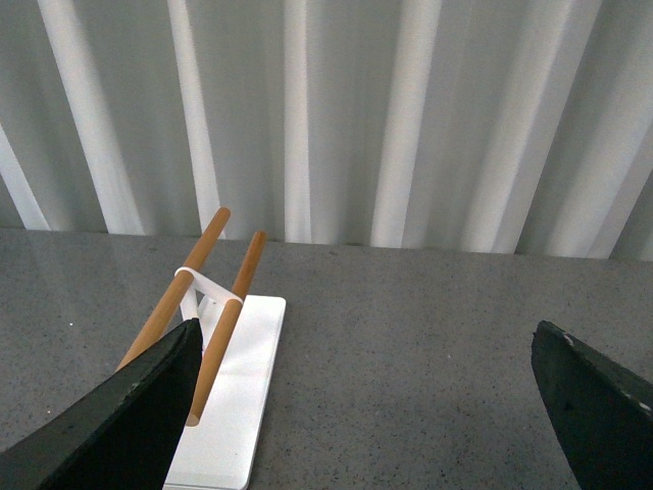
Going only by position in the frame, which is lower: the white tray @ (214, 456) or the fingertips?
The white tray @ (214, 456).

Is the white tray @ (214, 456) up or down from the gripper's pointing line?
Down.

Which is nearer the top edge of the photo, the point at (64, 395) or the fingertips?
The fingertips.

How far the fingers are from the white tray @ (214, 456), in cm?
32.0 cm.

